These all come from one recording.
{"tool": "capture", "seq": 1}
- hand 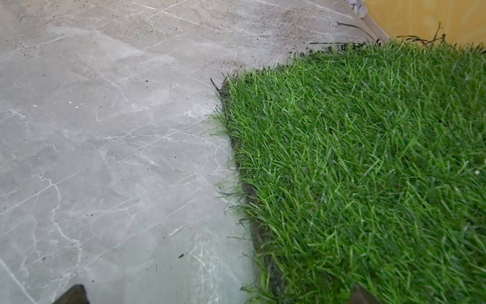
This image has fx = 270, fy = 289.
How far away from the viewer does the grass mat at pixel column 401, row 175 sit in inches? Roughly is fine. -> 7
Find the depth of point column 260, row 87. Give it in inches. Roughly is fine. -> 9
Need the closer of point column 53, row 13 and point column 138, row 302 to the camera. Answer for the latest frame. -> point column 138, row 302
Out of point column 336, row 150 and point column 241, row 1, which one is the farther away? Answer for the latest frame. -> point column 241, row 1
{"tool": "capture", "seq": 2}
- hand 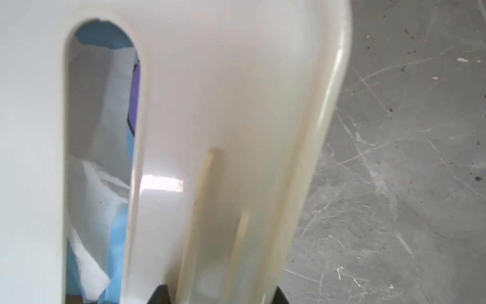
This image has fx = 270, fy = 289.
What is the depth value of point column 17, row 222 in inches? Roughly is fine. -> 4
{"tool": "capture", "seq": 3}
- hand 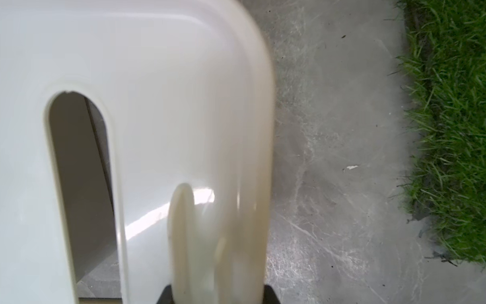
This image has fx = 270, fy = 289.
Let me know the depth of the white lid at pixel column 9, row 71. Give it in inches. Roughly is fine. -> 3
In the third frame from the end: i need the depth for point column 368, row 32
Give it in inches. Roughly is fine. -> 14
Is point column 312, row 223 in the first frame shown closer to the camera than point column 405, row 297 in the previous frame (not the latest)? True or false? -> true
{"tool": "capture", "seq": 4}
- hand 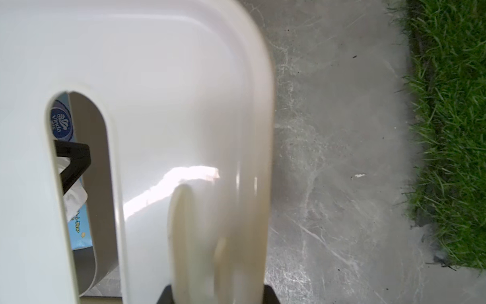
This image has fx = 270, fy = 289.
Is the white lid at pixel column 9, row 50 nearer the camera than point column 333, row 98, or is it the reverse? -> white lid at pixel column 9, row 50
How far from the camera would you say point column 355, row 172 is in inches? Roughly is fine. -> 10
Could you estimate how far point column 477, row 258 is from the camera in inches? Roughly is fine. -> 9
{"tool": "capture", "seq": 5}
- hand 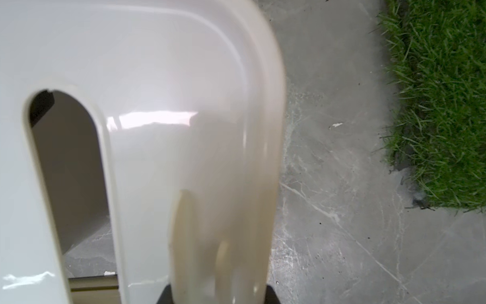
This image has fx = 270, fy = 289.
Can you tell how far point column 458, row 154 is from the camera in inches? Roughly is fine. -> 9
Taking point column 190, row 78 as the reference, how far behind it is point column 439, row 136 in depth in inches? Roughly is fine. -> 6
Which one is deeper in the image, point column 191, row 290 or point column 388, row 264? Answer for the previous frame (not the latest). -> point column 388, row 264
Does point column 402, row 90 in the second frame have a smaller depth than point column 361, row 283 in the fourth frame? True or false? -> true
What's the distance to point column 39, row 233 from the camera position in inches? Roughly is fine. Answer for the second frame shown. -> 4
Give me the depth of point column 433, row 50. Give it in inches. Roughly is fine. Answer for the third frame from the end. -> 8
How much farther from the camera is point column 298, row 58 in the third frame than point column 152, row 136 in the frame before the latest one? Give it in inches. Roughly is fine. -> 6
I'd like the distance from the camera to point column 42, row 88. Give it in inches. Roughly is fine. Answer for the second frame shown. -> 3
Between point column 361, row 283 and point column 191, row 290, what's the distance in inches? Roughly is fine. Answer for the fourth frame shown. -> 9
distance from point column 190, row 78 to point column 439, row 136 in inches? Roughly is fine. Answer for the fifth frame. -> 9
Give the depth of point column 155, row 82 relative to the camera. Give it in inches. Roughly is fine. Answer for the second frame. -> 3
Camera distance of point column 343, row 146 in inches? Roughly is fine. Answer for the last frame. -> 10
